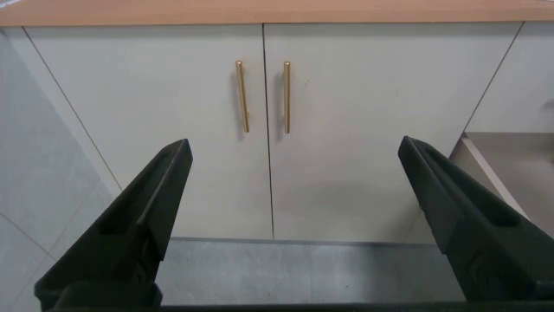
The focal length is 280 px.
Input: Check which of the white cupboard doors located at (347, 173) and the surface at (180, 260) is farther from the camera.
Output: the surface at (180, 260)
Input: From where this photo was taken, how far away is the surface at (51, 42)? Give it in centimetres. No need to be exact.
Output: approximately 48 cm
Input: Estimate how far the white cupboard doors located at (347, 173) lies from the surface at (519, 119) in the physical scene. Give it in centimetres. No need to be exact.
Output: approximately 35 cm
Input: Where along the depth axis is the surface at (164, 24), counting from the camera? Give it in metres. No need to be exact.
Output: approximately 0.44 m
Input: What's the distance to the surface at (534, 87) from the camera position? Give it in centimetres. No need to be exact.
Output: approximately 50 cm
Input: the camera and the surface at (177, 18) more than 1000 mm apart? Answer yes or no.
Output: no
